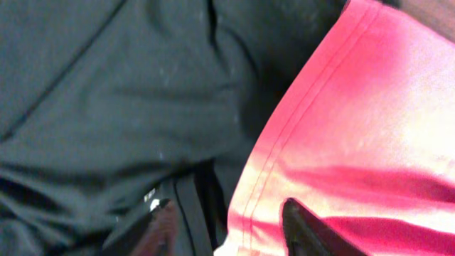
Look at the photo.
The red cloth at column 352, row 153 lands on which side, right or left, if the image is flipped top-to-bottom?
Right

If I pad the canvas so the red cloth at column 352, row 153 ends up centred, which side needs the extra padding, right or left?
Right

